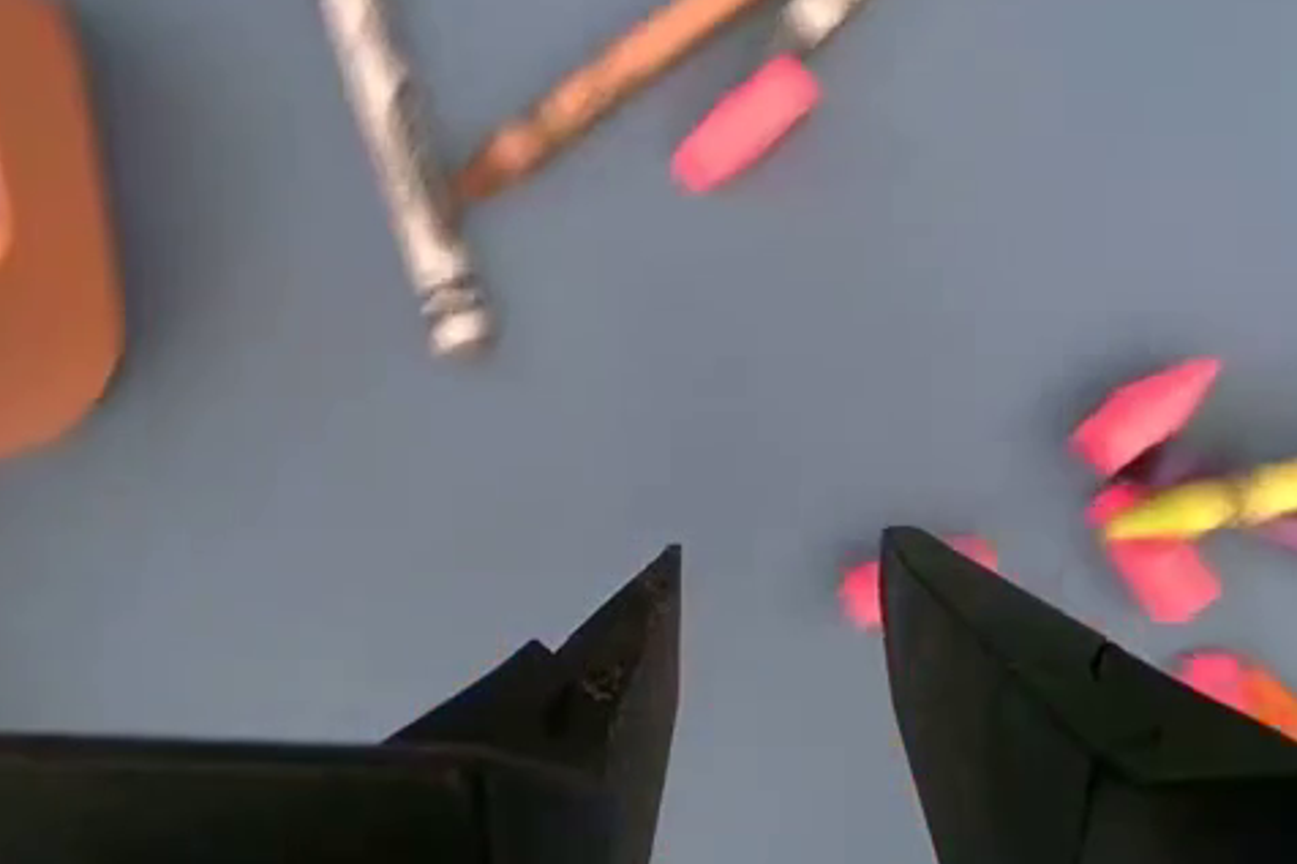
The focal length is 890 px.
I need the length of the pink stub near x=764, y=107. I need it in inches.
1.1 inches
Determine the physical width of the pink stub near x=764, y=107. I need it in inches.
0.5 inches
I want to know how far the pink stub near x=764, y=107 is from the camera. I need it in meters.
0.150 meters
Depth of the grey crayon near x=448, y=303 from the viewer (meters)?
0.159 meters
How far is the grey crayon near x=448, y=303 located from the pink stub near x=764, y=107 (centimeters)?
6.5 centimeters
